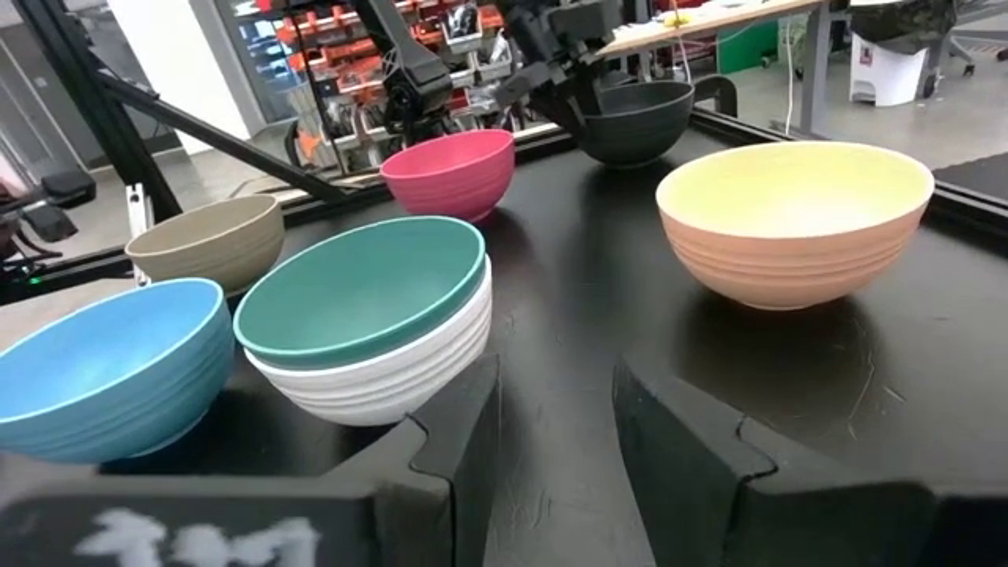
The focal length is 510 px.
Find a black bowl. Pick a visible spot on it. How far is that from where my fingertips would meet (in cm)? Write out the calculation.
Where the fingertips would meet: at (556, 371), depth ≈ 10.9 cm
Black bowl: at (632, 134), depth ≈ 55.0 cm
Forward = object depth − fingertip depth = 55.0 − 10.9 = 44.1 cm
Right of the fingertips ≈ 12.6 cm
Down from the fingertips ≈ -18.3 cm
Total distance = √(forward² + right² + down²) = √(44.1² + 12.6² + (-18.3)²) = 49.4 cm
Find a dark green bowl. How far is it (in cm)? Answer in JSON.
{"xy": [363, 293], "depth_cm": 36.9}
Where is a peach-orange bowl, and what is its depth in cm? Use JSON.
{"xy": [793, 213], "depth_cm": 37.1}
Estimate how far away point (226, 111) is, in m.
4.654
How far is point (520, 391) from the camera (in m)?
0.319
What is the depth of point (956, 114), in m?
2.779
